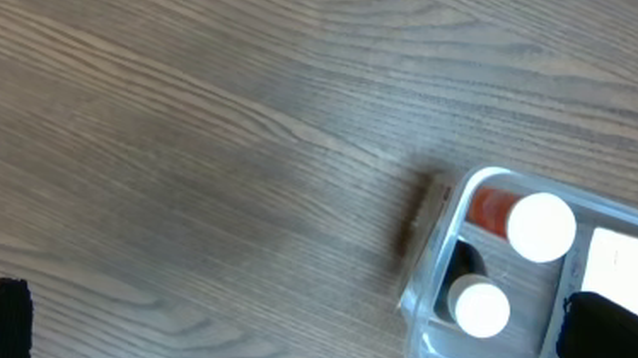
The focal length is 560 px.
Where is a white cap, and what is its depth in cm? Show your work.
Pixel: (539, 217)
Endpoints: (507, 227), (575, 227)
Span in pixels = 575 - 507 = 68 px
Physical span ≈ 3.5 cm
Depth = focal length · physical span / span in pixels = 560 · 3.5 / 68 = 28.8 cm
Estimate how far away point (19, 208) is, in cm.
40.8
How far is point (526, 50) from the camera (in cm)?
42.2
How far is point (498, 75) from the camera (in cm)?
42.0
